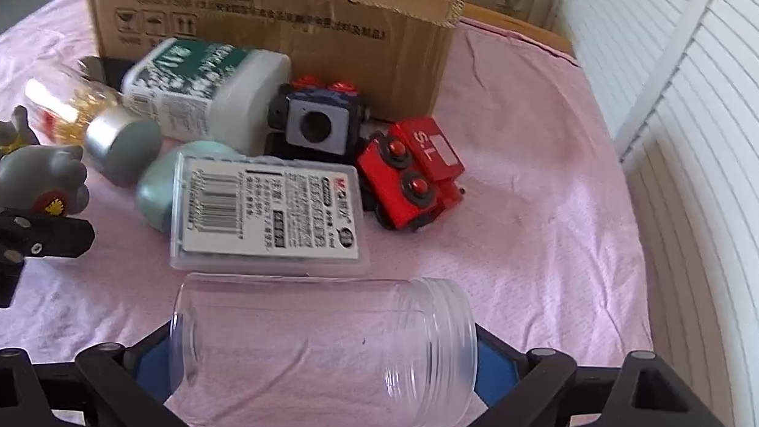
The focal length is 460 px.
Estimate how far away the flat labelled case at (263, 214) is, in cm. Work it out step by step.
True size ~ 8.6 cm
Opposite edges: (172, 213), (361, 217)
Apparent size = sqrt((361 - 172)**2 + (217 - 213)**2) = 189 px
Depth = focal length * true size / apparent size = 460 * 8.6 / 189 = 20.9 cm
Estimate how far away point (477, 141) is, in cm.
28.9
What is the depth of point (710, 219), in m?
0.364
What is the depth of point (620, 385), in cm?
6.9
